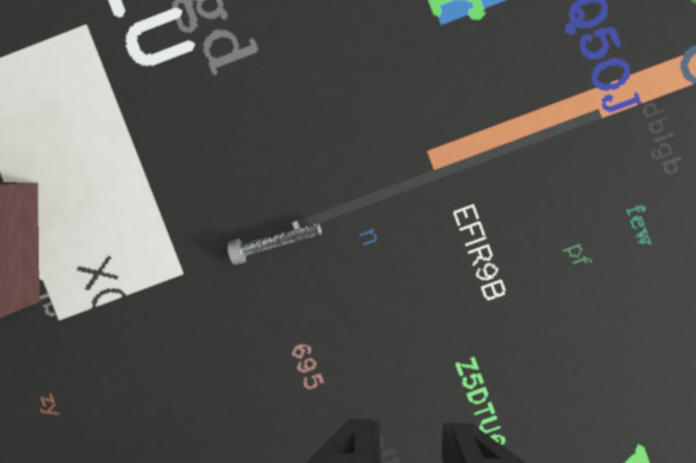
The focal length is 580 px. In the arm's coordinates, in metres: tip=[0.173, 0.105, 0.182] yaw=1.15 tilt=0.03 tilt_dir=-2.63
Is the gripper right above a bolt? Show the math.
Bolt: at (268, 242)
Going straight down, the gripper lands at: (397, 304)
Gap right in the picture ≈ -0.052 m
Gap up in the picture ≈ 0.024 m
Picture right, in the arm's axes = (cos(yaw), sin(yaw)) = (cos(1.15), sin(1.15)) = (0.408, 0.913)
Picture up, in the arm's axes = (-sin(yaw), cos(yaw)) = (-0.913, 0.408)
Move = gap right · picture right + gap up · picture up = -0.052 · (0.408, 0.913) + 0.024 · (-0.913, 0.408) = (-0.043, -0.038) m
New position = tip + move = (0.173, 0.105) + (-0.043, -0.038) = (0.130, 0.067) m
Length of the move = √((-0.043)² + (-0.038)²) = 0.057 m
Lined up (within 0.02 m)? 0.057 ≥ 0.02, so no
